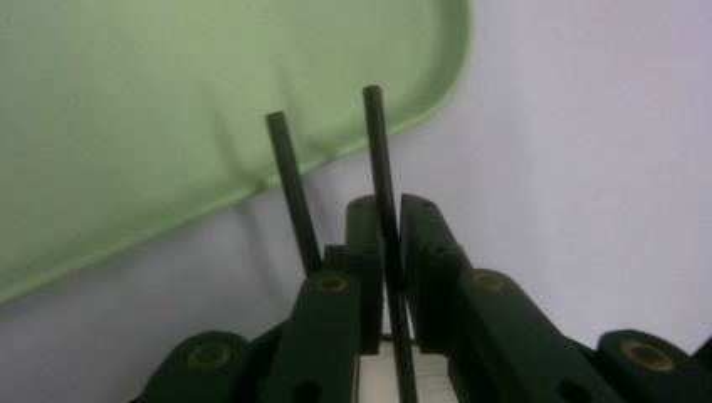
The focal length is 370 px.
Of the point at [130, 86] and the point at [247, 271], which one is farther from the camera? the point at [247, 271]
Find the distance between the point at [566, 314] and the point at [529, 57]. approximately 14.2 centimeters
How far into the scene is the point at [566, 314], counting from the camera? approximately 20.6 centimeters
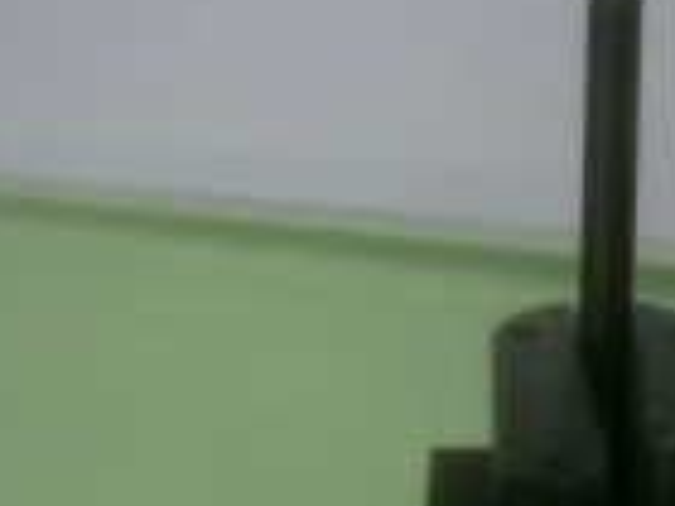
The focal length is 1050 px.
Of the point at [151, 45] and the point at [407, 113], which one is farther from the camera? the point at [151, 45]
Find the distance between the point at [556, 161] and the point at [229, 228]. approximately 9.0 centimeters
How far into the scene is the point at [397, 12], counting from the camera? approximately 29.5 centimeters
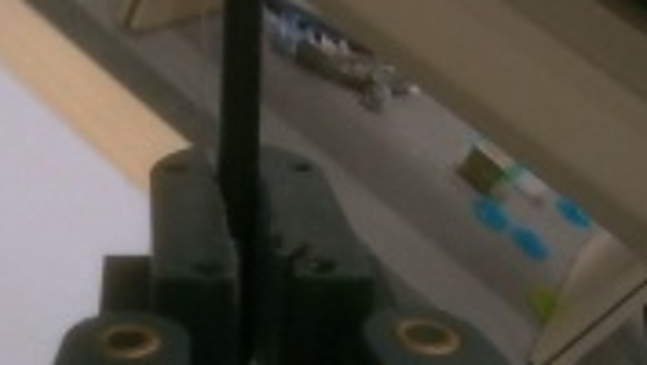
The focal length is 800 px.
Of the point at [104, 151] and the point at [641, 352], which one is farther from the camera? the point at [641, 352]
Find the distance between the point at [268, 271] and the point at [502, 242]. approximately 205.3 centimeters
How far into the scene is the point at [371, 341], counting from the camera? approximately 6.9 centimeters
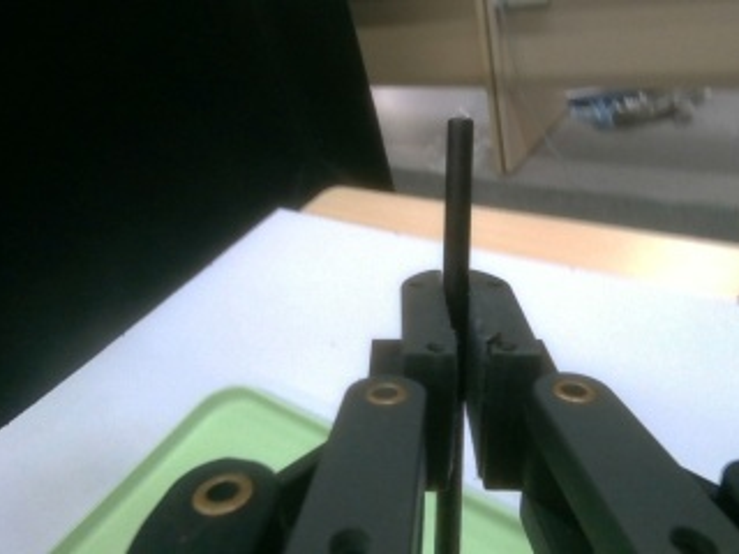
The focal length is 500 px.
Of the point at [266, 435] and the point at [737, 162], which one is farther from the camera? the point at [737, 162]
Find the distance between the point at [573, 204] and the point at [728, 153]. approximately 57.0 centimeters
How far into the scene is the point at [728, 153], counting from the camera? approximately 162.1 centimeters
